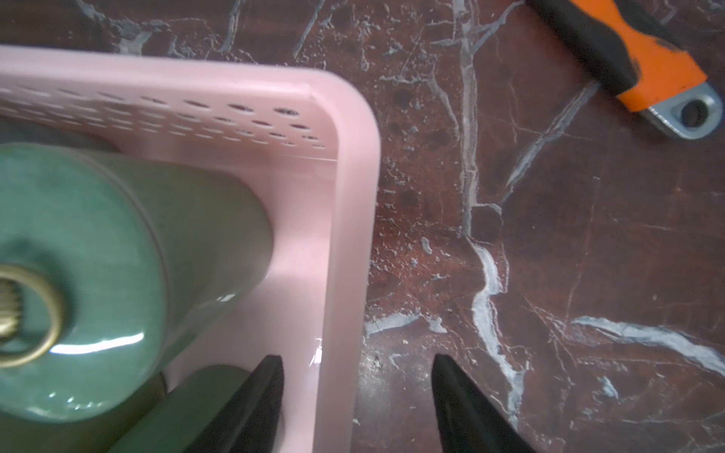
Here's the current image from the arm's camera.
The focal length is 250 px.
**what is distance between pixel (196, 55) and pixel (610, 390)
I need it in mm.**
307 mm.

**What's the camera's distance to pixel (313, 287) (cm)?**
15 cm.

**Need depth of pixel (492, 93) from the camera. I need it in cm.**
14 cm.

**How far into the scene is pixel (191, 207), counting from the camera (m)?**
0.09 m.

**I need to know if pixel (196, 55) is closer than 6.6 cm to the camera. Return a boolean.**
False

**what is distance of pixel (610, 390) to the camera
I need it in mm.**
152 mm.

